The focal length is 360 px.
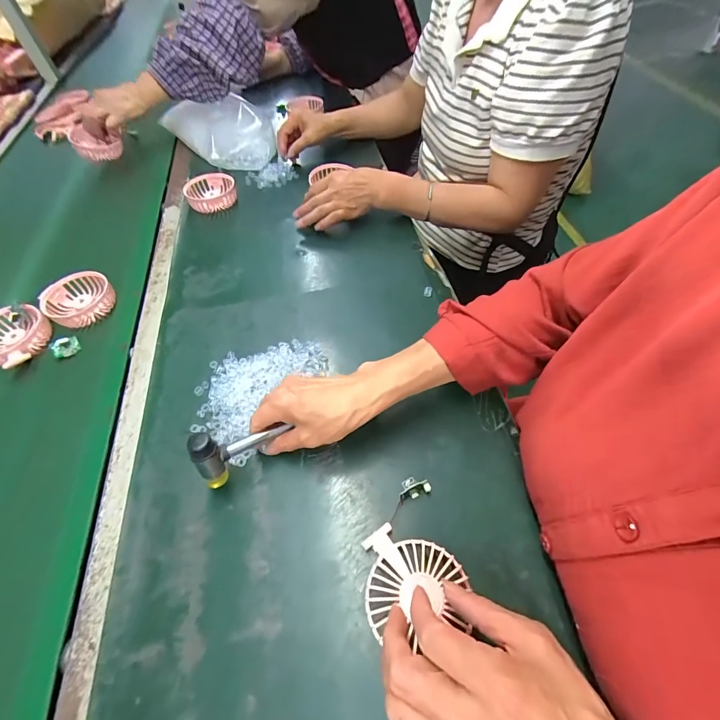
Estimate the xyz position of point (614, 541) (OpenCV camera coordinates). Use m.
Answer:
(0.161, 0.115, 0.227)

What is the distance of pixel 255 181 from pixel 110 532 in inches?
24.53

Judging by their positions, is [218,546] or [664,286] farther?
[218,546]

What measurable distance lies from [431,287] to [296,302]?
0.629 ft

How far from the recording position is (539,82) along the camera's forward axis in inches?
17.23

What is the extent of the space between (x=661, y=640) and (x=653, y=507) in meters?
0.07

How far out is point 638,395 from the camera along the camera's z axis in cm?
23.4

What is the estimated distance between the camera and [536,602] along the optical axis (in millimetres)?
298

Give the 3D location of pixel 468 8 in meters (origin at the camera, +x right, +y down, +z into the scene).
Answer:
(0.165, -0.536, 0.547)

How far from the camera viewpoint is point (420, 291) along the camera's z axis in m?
0.51

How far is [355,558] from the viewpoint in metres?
0.32

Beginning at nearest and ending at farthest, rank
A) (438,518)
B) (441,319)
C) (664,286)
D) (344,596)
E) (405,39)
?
(664,286) < (344,596) < (438,518) < (441,319) < (405,39)

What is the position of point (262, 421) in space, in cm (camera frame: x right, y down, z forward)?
(-9.4, 5.9, 34.4)

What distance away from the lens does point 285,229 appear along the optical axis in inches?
24.85

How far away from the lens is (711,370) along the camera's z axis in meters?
0.20

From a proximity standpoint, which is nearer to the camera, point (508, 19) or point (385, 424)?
point (385, 424)

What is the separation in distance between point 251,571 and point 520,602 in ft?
0.77

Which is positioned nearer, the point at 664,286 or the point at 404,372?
the point at 664,286

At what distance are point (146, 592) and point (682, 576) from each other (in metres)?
0.39

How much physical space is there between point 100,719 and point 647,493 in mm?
412

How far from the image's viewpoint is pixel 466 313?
0.36m

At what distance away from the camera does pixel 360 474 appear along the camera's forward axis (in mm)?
369

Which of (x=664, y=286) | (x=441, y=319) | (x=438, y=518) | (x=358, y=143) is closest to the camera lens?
(x=664, y=286)
